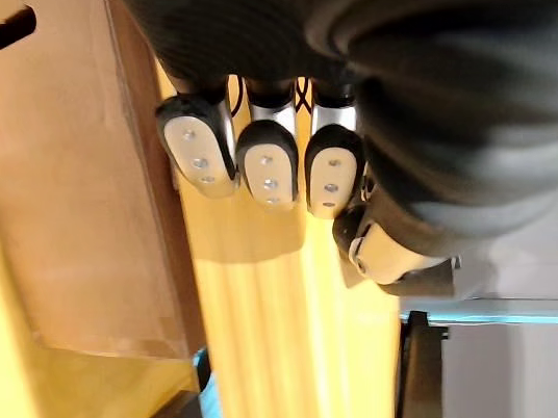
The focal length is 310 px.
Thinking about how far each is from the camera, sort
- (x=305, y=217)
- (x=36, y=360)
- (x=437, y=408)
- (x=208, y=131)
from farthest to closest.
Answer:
(x=36, y=360)
(x=437, y=408)
(x=305, y=217)
(x=208, y=131)

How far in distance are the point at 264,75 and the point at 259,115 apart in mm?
31

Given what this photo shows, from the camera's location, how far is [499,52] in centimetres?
3.8

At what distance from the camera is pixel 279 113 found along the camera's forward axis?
113 mm

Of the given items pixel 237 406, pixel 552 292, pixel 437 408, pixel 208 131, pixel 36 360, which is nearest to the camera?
pixel 208 131

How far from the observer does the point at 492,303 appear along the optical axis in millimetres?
770

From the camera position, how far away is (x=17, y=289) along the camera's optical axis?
42.6 cm

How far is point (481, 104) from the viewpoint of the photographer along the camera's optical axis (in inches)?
1.67

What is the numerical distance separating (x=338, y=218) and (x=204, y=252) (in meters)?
0.074

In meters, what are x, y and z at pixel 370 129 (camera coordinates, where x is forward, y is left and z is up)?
(0.061, -0.018, 0.015)

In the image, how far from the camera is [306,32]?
62mm

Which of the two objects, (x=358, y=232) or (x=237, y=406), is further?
(x=237, y=406)

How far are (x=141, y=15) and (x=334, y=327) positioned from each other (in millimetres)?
138

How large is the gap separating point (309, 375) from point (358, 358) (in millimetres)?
46

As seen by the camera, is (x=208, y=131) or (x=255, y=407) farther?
(x=255, y=407)

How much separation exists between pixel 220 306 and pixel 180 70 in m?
0.114

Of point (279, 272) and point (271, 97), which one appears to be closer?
point (271, 97)

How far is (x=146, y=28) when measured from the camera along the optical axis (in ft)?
0.238

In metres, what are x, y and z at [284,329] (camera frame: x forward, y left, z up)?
(0.148, -0.003, -0.058)

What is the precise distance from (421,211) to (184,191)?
123 mm

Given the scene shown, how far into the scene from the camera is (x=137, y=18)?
2.77 inches

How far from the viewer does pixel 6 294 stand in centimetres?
43.7

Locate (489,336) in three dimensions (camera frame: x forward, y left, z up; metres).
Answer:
(0.776, -0.553, -0.334)
